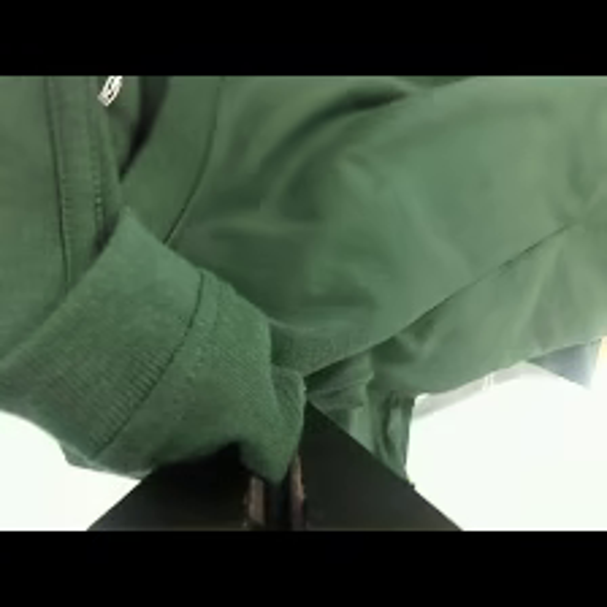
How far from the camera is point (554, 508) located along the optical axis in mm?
381

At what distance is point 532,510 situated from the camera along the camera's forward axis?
1.202 ft
